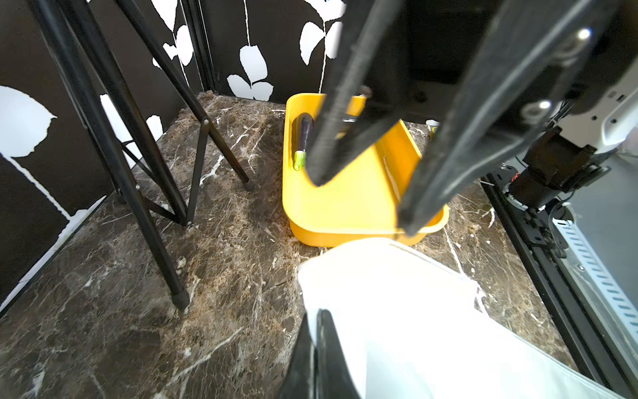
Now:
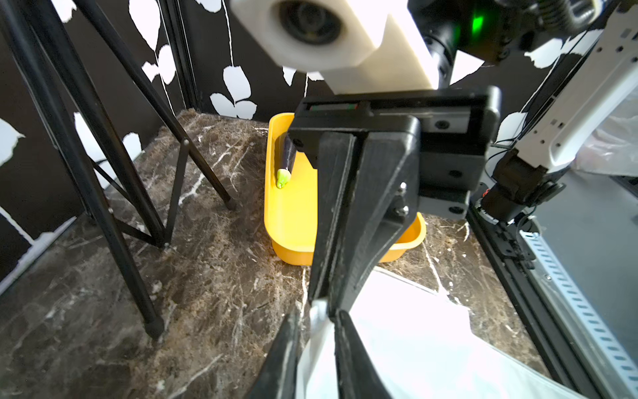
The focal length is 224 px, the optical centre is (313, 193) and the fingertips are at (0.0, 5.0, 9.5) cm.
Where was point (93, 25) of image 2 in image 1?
[117, 3]
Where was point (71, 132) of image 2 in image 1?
[99, 110]
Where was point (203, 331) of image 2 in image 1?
[225, 305]
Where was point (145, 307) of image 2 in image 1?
[171, 279]
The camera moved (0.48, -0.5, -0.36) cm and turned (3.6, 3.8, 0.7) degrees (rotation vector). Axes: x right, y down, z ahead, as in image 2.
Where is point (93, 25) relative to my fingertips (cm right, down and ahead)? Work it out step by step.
Match in image 1: (117, 3)
Lens distortion: small
Without the rotation = (117, 3) rotated by (-3.6, -3.8, -0.7) degrees = (98, 18)
Shift in y = 18 - 25 = -7 px, too small to triangulate
Depth ≈ 17.7 cm
Right of the camera ≈ -17.5 cm
Down from the camera ≈ -12.5 cm
From the fingertips = (right, down, depth) - fingertips = (-17.5, -12.5, 17.7) - (0.0, 5.0, 9.5) = (-17.5, -17.5, 8.2) cm
Would the fingertips close on that exact spot? no
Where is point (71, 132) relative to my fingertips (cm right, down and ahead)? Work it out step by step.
Match in image 1: (99, 110)
Lens distortion: small
Without the rotation = (99, 110) rotated by (-3.6, -3.8, -0.7) degrees = (73, 123)
Shift in y = 123 - 132 = -9 px, too small to triangulate
Depth ≈ 16.6 cm
Right of the camera ≈ -18.0 cm
Down from the camera ≈ -4.2 cm
From the fingertips = (right, down, depth) - fingertips = (-18.0, -4.2, 16.6) - (0.0, 5.0, 9.5) = (-18.0, -9.2, 7.1) cm
Would the fingertips close on that exact spot? no
